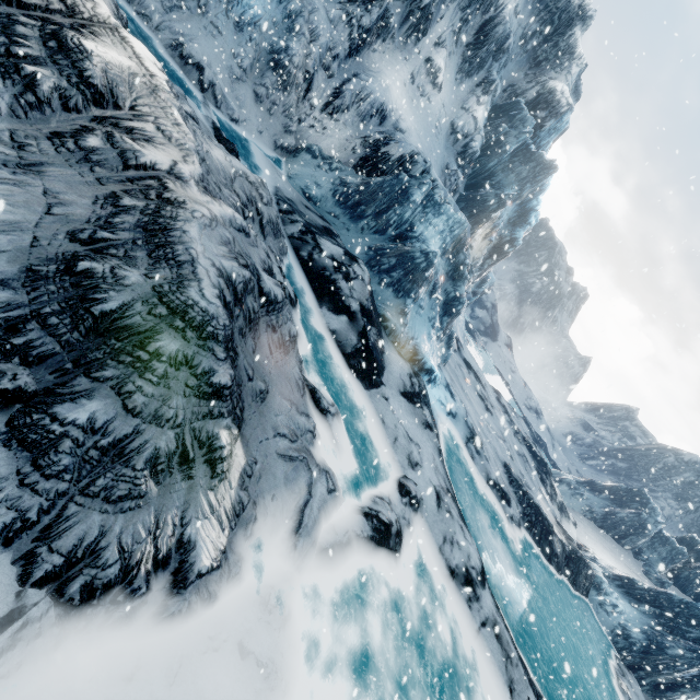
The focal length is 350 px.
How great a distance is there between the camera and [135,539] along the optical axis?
3484 millimetres

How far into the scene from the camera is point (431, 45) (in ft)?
75.8

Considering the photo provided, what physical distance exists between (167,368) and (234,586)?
2.91 m

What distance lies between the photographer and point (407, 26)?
21219 mm

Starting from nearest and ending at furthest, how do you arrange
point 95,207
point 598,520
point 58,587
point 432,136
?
1. point 58,587
2. point 95,207
3. point 432,136
4. point 598,520

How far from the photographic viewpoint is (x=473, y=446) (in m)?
17.1

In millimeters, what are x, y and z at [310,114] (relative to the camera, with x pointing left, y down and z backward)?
(1809, -10680, -15859)

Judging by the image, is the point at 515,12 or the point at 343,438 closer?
the point at 343,438

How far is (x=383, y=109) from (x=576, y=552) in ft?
93.4

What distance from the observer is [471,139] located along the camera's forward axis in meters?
27.4

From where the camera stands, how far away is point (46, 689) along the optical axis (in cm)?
288

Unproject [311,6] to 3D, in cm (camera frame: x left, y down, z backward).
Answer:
(163, -1443, -1468)

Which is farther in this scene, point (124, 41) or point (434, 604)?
point (434, 604)

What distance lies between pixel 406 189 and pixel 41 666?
1775 cm

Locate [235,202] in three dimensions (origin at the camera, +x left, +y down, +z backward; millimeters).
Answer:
(2598, -3344, -7957)

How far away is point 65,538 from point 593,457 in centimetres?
9206

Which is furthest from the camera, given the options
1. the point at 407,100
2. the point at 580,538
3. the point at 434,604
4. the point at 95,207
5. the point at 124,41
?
the point at 580,538

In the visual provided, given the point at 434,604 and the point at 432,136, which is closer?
the point at 434,604

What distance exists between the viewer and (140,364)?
373cm

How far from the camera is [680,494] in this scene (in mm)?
65875

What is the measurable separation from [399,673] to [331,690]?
1.95 meters

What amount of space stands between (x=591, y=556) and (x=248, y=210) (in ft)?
111

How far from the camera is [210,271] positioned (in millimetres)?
4637
